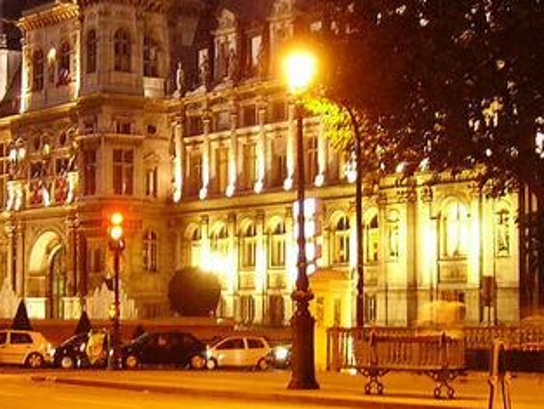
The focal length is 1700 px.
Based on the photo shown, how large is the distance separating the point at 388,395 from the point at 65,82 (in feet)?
157

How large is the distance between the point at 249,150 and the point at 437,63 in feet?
98.0

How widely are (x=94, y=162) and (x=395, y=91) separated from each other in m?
31.9

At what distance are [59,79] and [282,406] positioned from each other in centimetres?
4915

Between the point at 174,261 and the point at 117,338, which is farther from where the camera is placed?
the point at 174,261

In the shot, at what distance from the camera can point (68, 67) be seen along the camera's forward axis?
7248 cm

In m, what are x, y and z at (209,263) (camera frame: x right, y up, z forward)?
(-2.52, -2.38, 68.62)

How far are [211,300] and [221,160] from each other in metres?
6.29

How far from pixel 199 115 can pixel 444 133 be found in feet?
104

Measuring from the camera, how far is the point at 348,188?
201 ft

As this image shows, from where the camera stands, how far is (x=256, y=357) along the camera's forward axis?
46599mm

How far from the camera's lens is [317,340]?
40271mm

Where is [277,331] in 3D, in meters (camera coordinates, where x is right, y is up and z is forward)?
(0.17, -4.43, 59.91)

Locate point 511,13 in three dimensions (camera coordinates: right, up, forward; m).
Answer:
(5.03, 4.02, 36.08)

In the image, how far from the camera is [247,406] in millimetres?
25092

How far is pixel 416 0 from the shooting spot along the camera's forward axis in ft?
129

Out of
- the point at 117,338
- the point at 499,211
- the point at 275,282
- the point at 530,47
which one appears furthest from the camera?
the point at 275,282

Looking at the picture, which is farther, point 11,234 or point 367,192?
point 11,234

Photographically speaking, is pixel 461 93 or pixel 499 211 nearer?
pixel 461 93

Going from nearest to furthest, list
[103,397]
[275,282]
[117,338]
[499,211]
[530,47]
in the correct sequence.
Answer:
[103,397]
[530,47]
[117,338]
[499,211]
[275,282]

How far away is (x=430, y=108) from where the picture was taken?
38967 millimetres

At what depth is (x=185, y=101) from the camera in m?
70.1

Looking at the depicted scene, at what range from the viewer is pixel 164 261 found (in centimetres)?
7086
